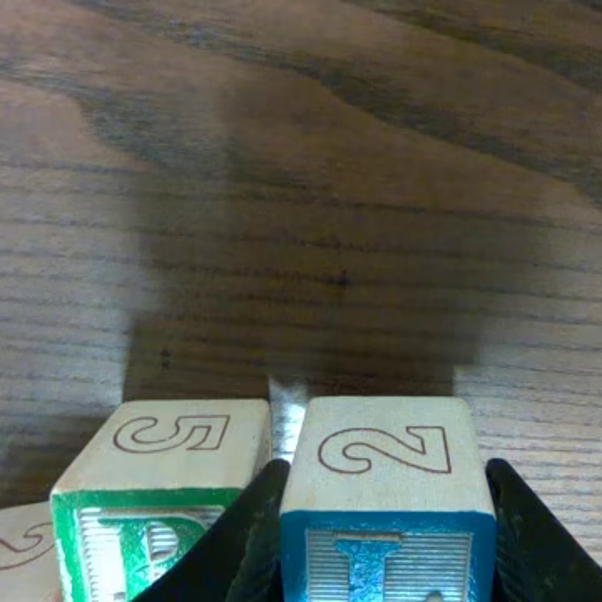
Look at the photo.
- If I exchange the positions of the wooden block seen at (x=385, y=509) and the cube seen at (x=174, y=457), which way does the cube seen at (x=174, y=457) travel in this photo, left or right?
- right
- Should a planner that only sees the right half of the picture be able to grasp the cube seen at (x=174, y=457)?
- no
